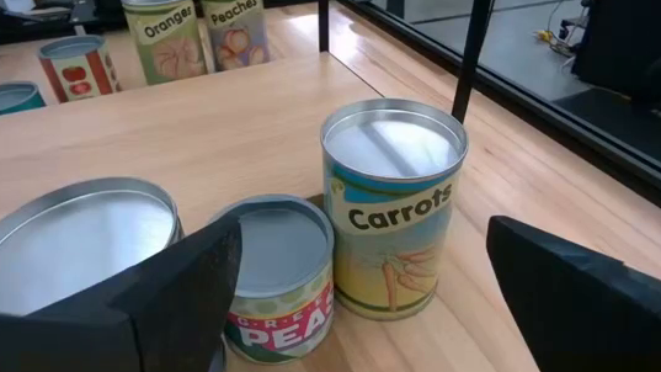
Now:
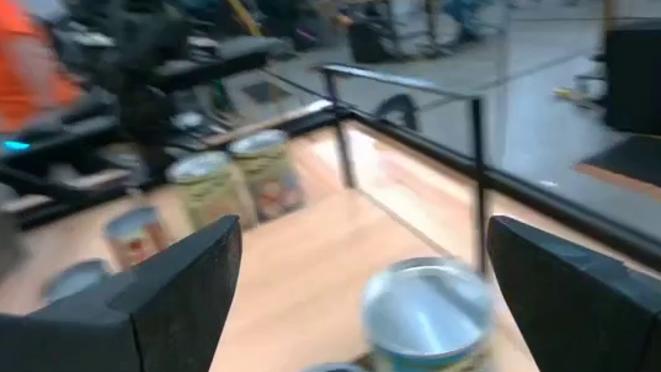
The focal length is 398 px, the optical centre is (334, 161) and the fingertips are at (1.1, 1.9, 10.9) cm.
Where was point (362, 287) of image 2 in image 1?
[324, 123]
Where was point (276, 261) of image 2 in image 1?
[230, 105]
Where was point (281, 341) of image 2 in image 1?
[227, 172]
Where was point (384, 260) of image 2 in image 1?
[353, 102]
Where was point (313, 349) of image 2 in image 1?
[261, 183]
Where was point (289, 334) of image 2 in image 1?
[238, 167]
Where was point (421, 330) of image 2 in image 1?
[384, 160]
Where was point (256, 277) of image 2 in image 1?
[205, 117]
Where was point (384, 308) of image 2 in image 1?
[347, 139]
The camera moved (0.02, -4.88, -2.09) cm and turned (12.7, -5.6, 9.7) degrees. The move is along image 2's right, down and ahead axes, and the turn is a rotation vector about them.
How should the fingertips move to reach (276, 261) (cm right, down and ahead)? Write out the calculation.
Match in image 1: (230, 105)
Lens distortion: small
Without the rotation = (230, 105) rotated by (-12.7, 5.6, -9.7) degrees = (270, 208)
Parallax in y = 208 - 261 = -53 px
Pixels from centre = 208 - 161 = 47 px
Depth = (focal length · move down - pixels from centre · move ahead) / parallax = (398 · (-4.88) - 47 · (-2.09)) / (-53) = (-1942.24 - (-98.23)) / (-53) = -1844.01 / (-53) = 34.8 cm
Right of the camera = (x - centre x) · depth / focal length = (276 - 334) · 34.8 / 398 = -5.1 cm
Down from the camera = (y - centre y) · depth / focal length = (261 - 161) · 34.8 / 398 = 8.7 cm
Offset = (right, down, depth) - fingertips = (-5.1, 8.7, 34.8) - (1.1, 1.9, 10.9) = (-6.2, 6.8, 23.9) cm
Would the fingertips close on that exact spot? no
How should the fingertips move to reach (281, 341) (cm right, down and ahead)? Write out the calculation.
Match in image 1: (227, 172)
Lens distortion: small
Without the rotation = (227, 172) rotated by (-12.7, 5.6, -9.7) degrees = (276, 276)
Parallax in y = 276 - 341 = -65 px
Pixels from centre = 276 - 161 = 115 px
Depth = (focal length · move down - pixels from centre · move ahead) / parallax = (398 · (-4.88) - 115 · (-2.09)) / (-65) = (-1942.24 - (-240.35)) / (-65) = -1701.89 / (-65) = 26.2 cm
Right of the camera ≈ -3.5 cm
Down from the camera ≈ 12.0 cm
Offset = (right, down, depth) - fingertips = (-3.5, 12.0, 26.2) - (1.1, 1.9, 10.9) = (-4.6, 10.1, 15.3) cm
Would the fingertips close on that exact spot? no
